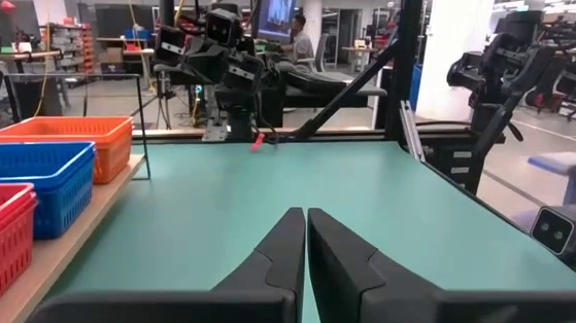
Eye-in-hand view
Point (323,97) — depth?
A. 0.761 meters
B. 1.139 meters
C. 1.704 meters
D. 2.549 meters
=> A. 0.761 meters
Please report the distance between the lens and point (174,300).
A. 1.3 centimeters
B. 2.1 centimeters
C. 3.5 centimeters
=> C. 3.5 centimeters
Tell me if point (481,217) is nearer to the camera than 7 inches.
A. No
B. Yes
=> A. No
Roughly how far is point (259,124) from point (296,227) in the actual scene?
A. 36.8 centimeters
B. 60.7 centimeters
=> B. 60.7 centimeters
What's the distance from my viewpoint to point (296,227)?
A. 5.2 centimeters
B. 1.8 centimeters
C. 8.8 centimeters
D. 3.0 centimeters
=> C. 8.8 centimeters
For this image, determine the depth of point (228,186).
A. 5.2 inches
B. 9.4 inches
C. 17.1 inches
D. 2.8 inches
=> C. 17.1 inches
